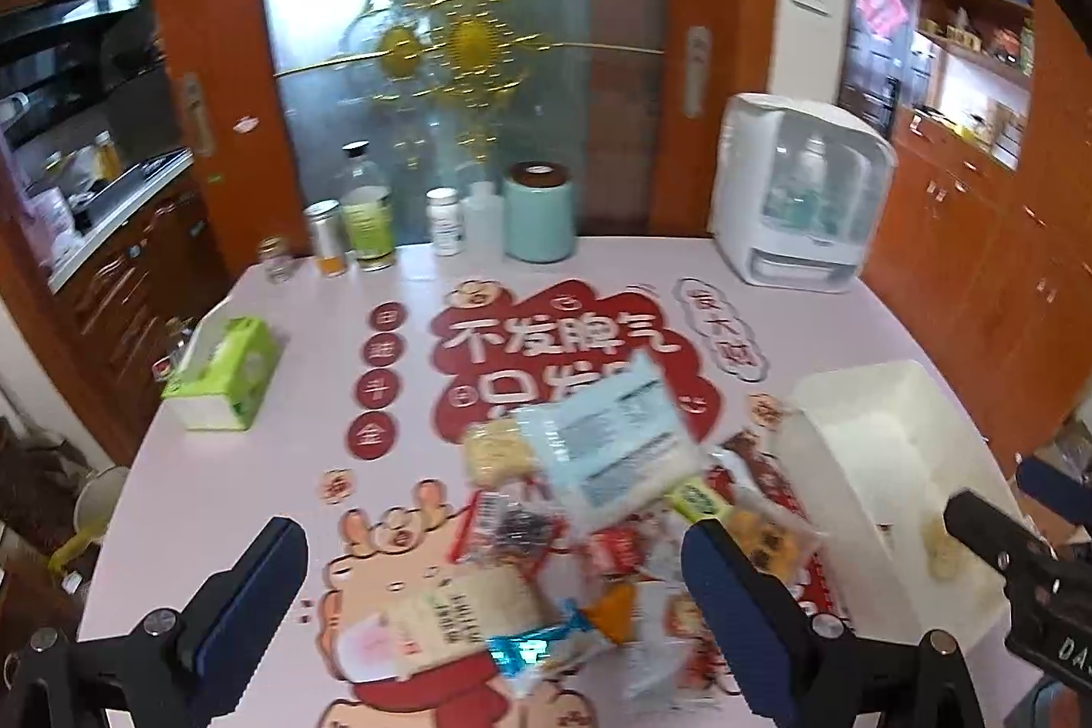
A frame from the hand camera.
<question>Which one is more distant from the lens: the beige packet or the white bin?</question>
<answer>white bin</answer>
